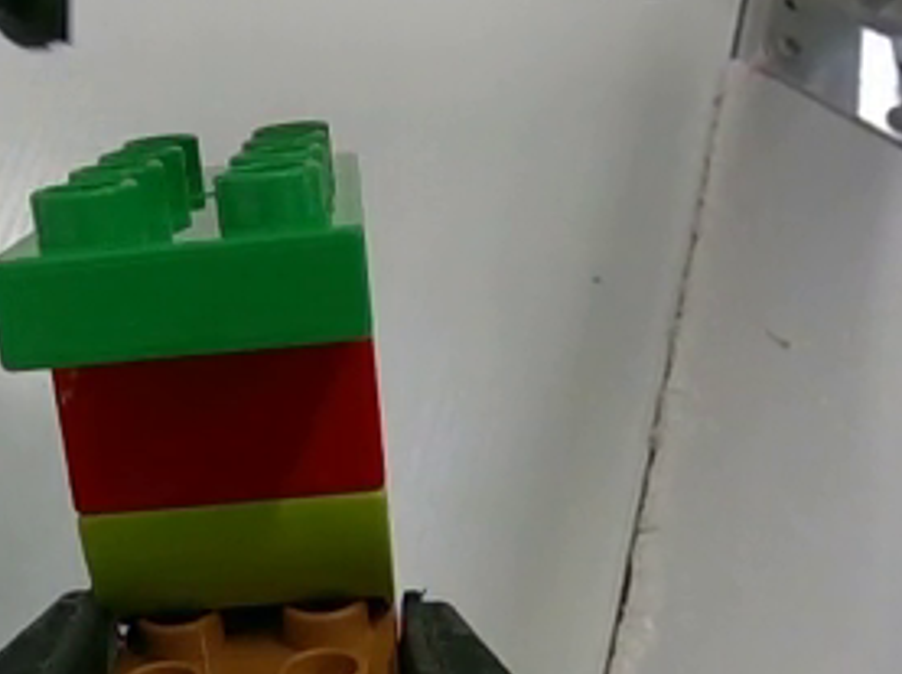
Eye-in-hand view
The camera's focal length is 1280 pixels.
The horizontal direction the yellow-green brick located at (278, 551) must move in the image to reach the long green plastic brick located at (112, 284) is left.
For the yellow-green brick located at (278, 551) versus the long green plastic brick located at (112, 284) in the camera frame, the vertical direction is down.
